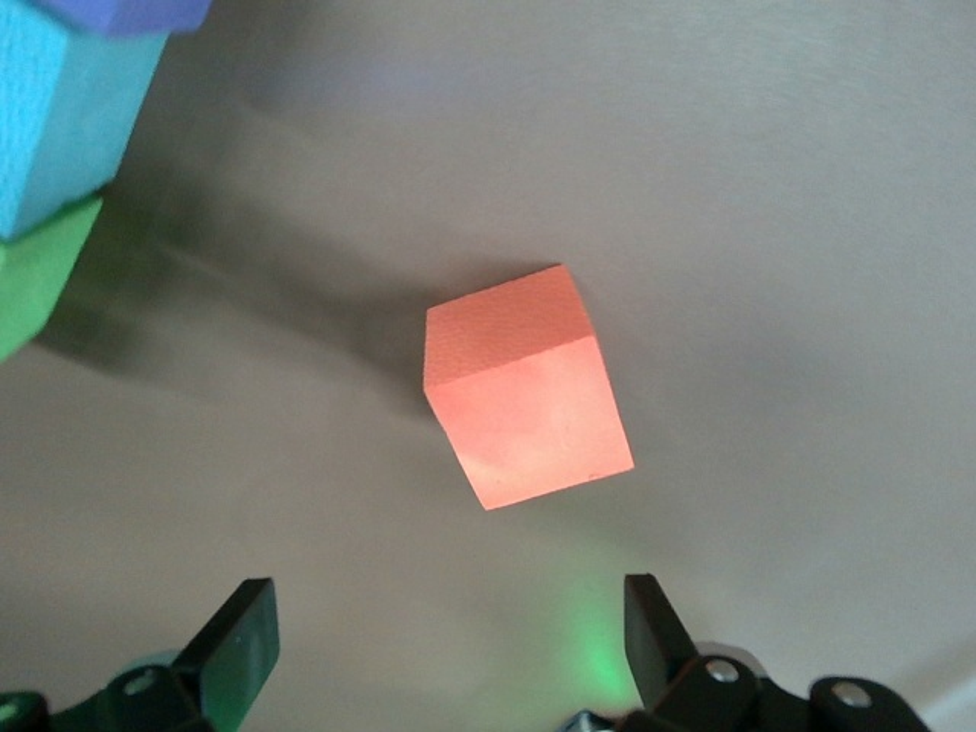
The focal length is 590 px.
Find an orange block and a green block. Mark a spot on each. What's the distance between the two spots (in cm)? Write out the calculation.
Orange block: at (516, 385), depth ≈ 19.2 cm
Green block: at (38, 260), depth ≈ 18.2 cm
Gap in the image plane ≈ 15.4 cm
Depth gap = 19.2 − 18.2 = 1.0 cm
Total distance = √(gap in the image plane² + depth gap²) = √(15.4² + 1.0²) = 15.4 cm
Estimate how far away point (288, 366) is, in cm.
25.3
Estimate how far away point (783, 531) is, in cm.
33.0
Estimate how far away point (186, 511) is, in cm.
29.5
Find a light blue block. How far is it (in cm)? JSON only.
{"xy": [72, 84], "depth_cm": 14.1}
